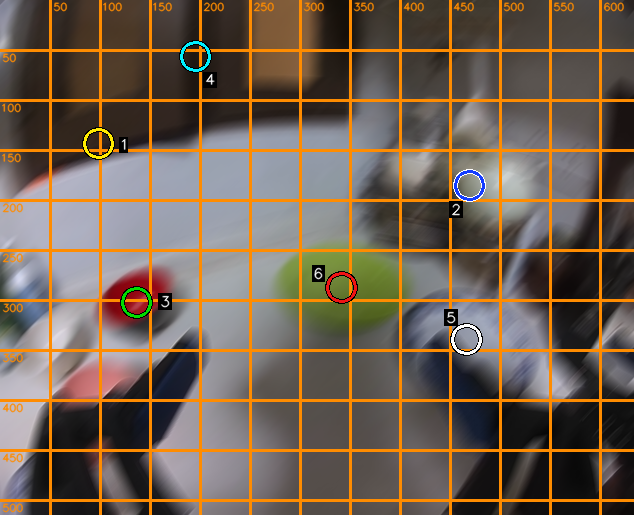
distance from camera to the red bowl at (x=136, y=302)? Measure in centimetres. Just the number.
35
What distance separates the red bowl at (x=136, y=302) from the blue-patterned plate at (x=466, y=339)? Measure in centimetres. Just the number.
51
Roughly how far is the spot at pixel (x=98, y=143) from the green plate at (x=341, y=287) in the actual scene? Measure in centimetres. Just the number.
47
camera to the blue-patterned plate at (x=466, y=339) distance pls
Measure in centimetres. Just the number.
34
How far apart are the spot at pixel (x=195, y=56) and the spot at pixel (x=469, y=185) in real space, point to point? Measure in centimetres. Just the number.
52
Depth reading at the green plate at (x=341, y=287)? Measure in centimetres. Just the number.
44
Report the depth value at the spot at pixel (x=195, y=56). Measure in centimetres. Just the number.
34
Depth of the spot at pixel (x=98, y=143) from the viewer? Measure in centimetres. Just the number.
29
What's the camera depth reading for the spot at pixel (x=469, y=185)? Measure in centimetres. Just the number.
38
